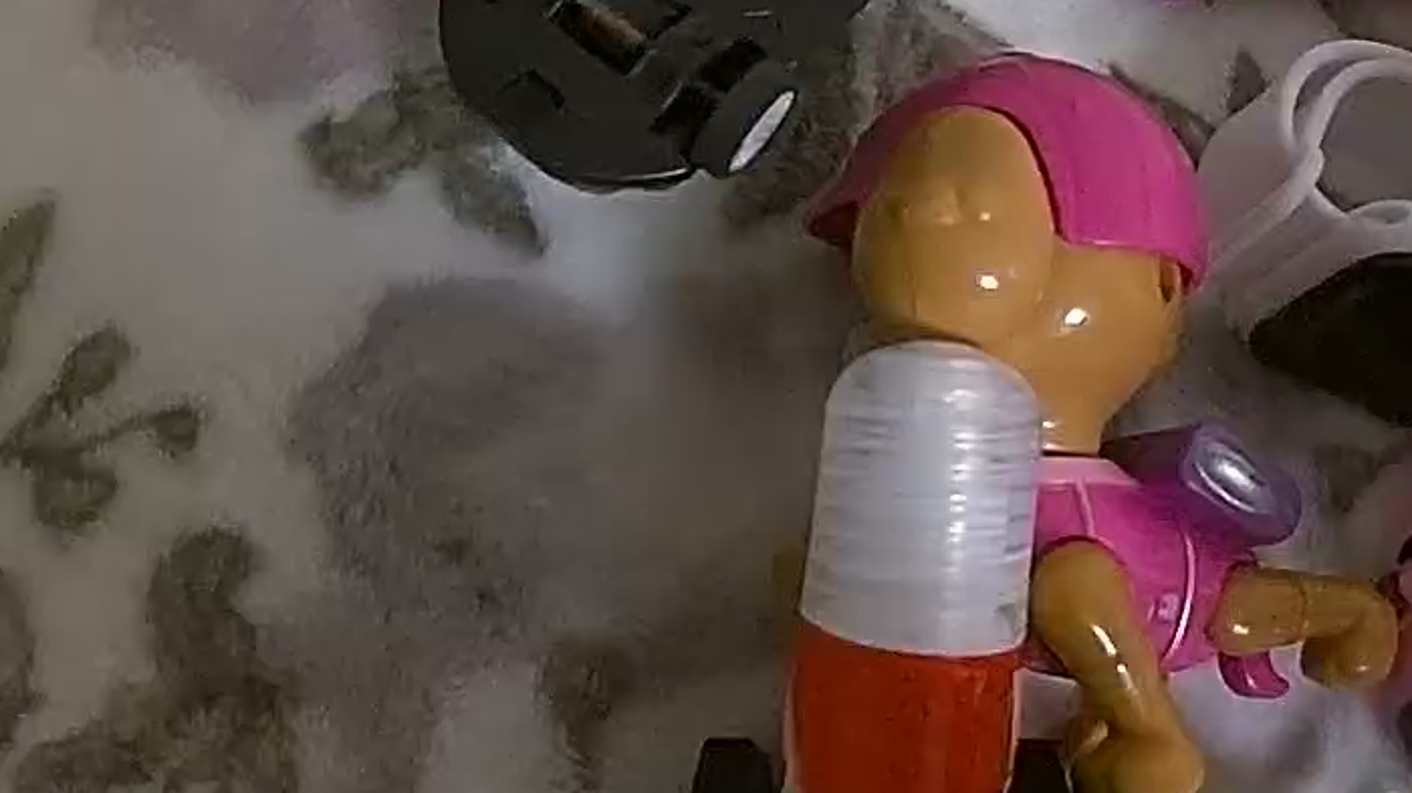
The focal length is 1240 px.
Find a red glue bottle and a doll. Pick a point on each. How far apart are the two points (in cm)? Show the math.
Red glue bottle: pixel (896, 727), depth ≈ 9.9 cm
Doll: pixel (1021, 206), depth ≈ 10.8 cm
Gap across the image ≈ 4.6 cm
Depth gap = 10.8 − 9.9 = 0.9 cm
Distance = √(gap across the image² + depth gap²) = √(4.6² + 0.9²) = 4.7 cm
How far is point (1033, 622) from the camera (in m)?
0.113
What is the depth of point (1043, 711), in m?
0.122
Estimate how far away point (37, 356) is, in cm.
11.3
